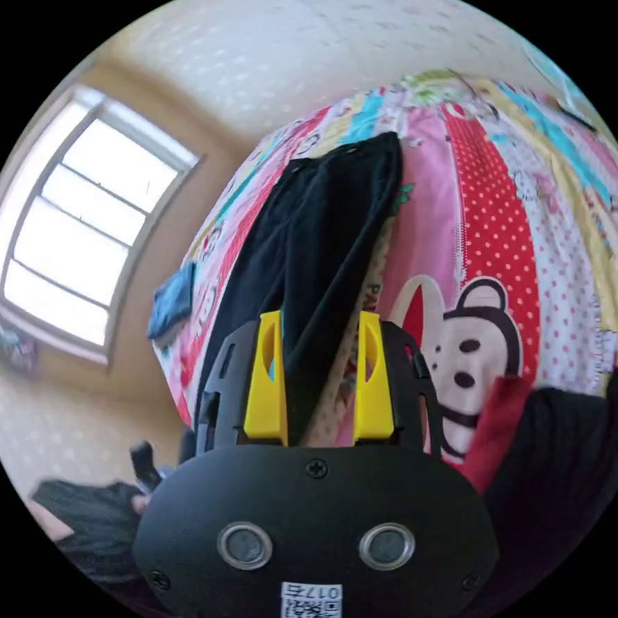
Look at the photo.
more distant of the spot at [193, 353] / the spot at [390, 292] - the spot at [193, 353]
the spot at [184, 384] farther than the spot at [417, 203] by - 26.8 cm
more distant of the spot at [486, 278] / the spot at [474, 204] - the spot at [474, 204]
